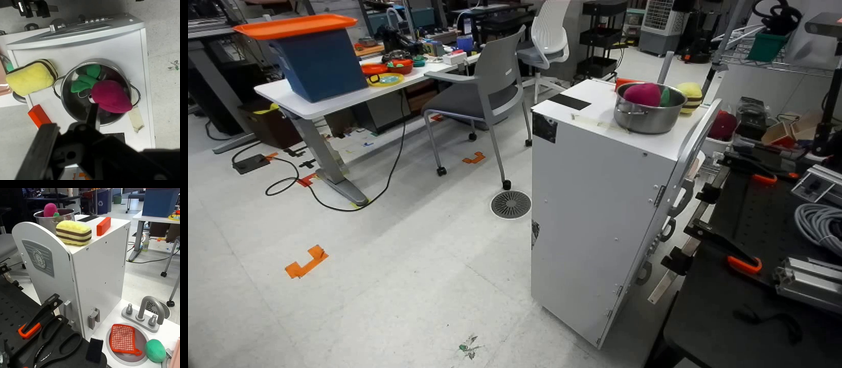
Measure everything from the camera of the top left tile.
[request] Does the yellow striped sponge at pixel (32, 78) stretch wider than 10cm? (Y/N)
[reply] N
[request] what is distance of the yellow striped sponge at pixel (32, 78) to the camera
[centimeters] Round it.
[reply] 31cm
[request] Work out how far the purple plushy at pixel (112, 95) is from the camera's viewpoint. [centimeters] Round it.
[reply] 29cm
[request] From end to end, how long is the yellow striped sponge at pixel (32, 78)? [centimeters] Round it.
[reply] 8cm
